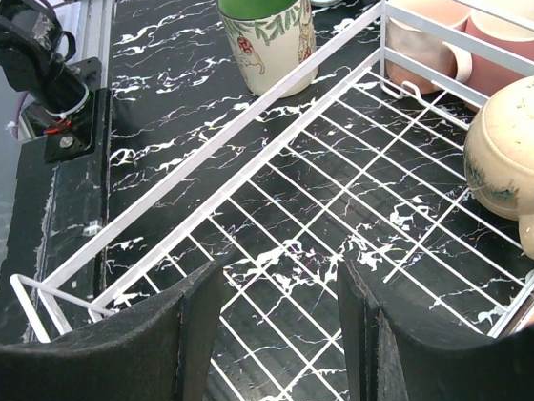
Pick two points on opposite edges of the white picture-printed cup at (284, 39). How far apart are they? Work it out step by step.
True span ≈ 9.9 cm
Edges: (232, 48), (315, 35)
Span in pixels = √((315 - 232)² + (48 - 35)²) = 84 px
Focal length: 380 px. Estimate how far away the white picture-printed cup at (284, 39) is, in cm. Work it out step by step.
Depth = focal length · true span / span in pixels = 380 · 9.9 / 84 = 44.8 cm
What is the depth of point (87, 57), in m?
0.61
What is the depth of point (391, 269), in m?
0.35
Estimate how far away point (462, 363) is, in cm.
4.6
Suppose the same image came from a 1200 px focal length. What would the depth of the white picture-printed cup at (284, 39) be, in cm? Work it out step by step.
Depth = focal length · true span / span in pixels = 1200 · 9.9 / 84 = 141.4 cm
